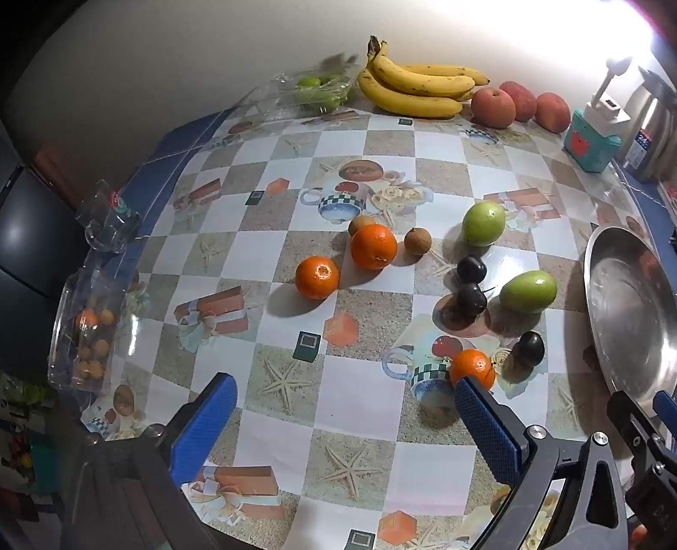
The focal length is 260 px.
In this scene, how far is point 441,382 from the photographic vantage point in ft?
0.603

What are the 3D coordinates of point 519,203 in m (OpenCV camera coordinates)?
(0.210, -0.089, 0.247)

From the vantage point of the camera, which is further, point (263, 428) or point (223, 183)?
point (223, 183)

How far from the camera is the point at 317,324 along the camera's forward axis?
0.225 metres

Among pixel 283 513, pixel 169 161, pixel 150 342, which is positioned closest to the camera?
pixel 283 513

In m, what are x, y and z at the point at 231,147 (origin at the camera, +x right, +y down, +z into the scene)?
(-0.182, -0.223, 0.387)

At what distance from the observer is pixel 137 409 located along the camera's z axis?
0.211m

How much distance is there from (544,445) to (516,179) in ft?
1.052

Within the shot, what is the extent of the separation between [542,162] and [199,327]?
0.497m

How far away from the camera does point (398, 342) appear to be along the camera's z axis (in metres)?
0.205

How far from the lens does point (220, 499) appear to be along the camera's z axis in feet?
0.511

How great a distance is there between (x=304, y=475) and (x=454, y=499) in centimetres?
12.4

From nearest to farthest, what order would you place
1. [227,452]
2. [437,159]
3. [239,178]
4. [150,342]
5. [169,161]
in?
[227,452]
[150,342]
[437,159]
[239,178]
[169,161]

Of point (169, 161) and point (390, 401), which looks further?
point (169, 161)

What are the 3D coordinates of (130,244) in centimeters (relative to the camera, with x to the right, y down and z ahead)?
(-35.5, -6.2, 34.3)

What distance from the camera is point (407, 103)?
33.1 cm

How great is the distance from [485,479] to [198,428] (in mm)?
209

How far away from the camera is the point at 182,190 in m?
0.367

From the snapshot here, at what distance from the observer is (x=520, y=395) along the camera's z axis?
0.163m

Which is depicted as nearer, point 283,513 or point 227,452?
point 283,513

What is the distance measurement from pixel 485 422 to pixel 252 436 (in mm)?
191

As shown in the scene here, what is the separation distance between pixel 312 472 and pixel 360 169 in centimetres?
32.3

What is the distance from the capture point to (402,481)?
0.495 feet
